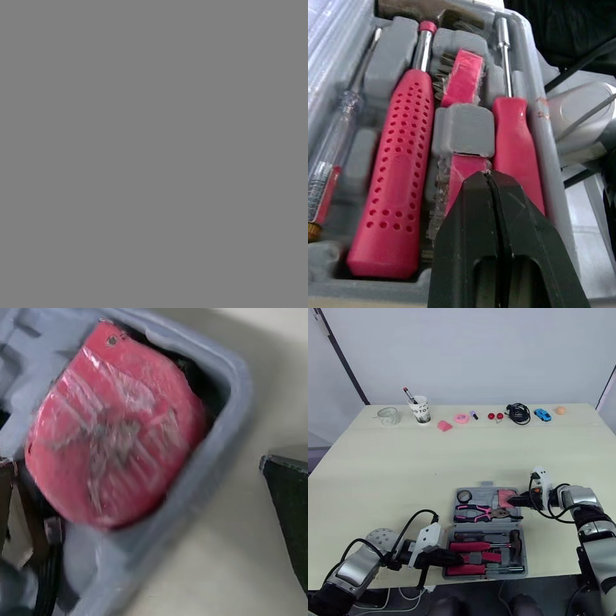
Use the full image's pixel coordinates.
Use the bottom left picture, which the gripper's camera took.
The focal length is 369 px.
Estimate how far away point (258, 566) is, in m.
0.09
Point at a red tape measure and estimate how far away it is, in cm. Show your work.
Location: (112, 433)
Edges: (59, 513), (165, 356)
Size in pixels = sqrt((165 - 59)^2 + (513 - 356)^2) = 189 px
Physical size ≈ 5.4 cm
Distance = focal length * physical size / size in pixels = 369 * 5.4 / 189 = 10.5 cm
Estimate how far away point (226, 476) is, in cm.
9.7
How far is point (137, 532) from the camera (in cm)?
9.7
